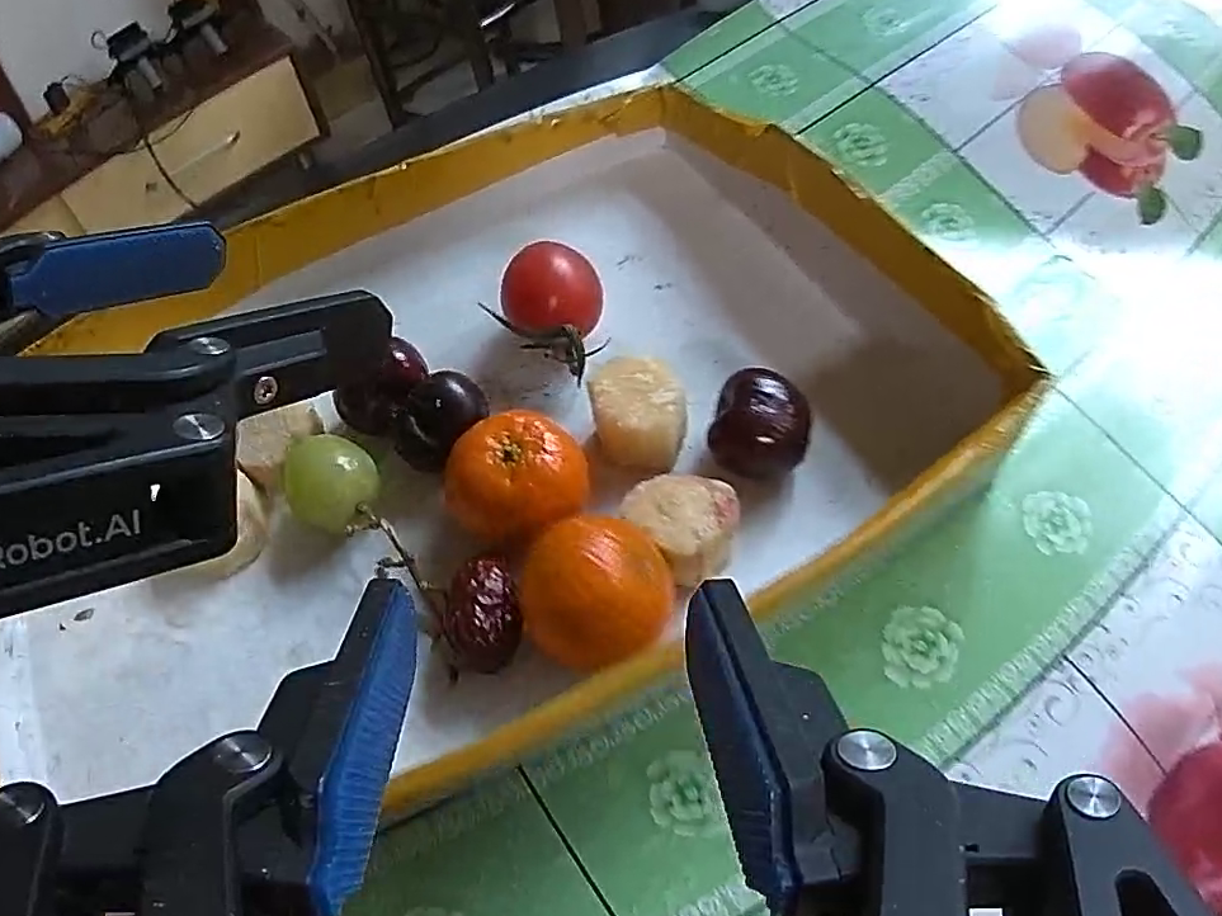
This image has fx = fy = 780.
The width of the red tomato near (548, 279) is 30 mm.
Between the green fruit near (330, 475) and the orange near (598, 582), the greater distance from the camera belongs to the green fruit.
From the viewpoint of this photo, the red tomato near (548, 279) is 228 mm away.
